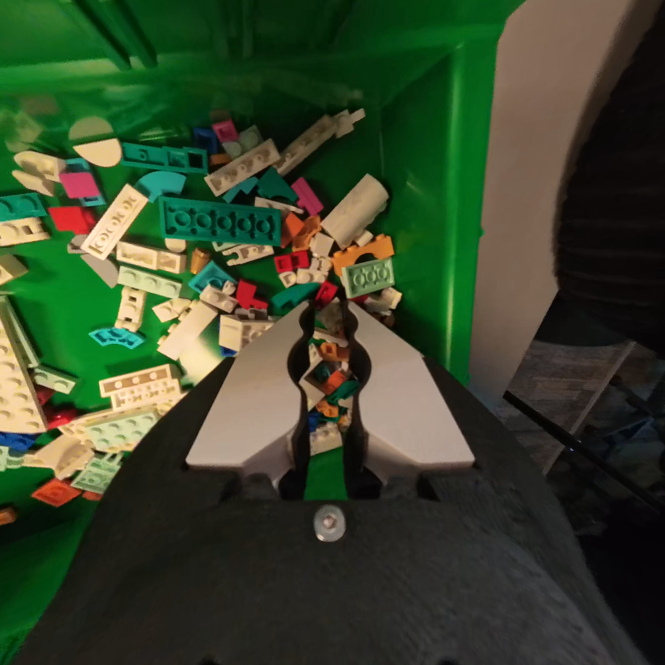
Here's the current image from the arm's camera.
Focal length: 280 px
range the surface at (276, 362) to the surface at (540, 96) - 0.190m
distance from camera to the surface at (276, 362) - 0.094m
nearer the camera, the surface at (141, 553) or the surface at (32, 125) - The surface at (141, 553)
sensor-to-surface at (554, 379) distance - 1.558m
